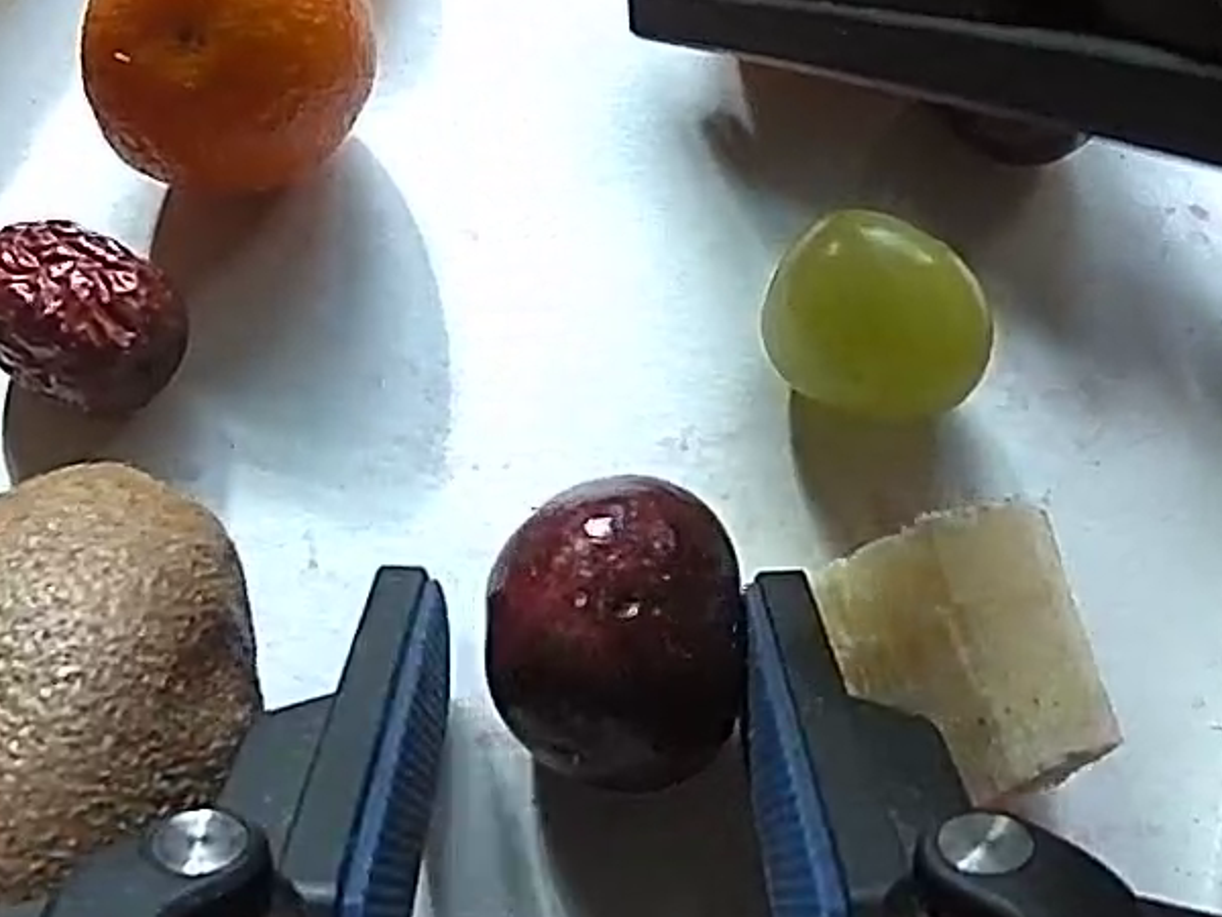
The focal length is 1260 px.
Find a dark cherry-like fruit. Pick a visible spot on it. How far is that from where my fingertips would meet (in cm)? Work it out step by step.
Where the fingertips would meet: pixel (590, 609), depth ≈ 13.1 cm
Dark cherry-like fruit: pixel (616, 628), depth ≈ 10.8 cm
Ahead = object depth − fingertip depth = 10.8 − 13.1 = -2.3 cm
Right of the fingertips ≈ 0.2 cm
Down from the fingertips ≈ -0.4 cm
Total distance = √(ahead² + right² + down²) = √((-2.3)² + 0.2² + (-0.4)²) = 2.3 cm
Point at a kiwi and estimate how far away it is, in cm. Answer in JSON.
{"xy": [15, 706], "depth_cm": 8.9}
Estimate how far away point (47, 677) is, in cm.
9.1
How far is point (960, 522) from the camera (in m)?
0.113
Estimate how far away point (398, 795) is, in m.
0.091
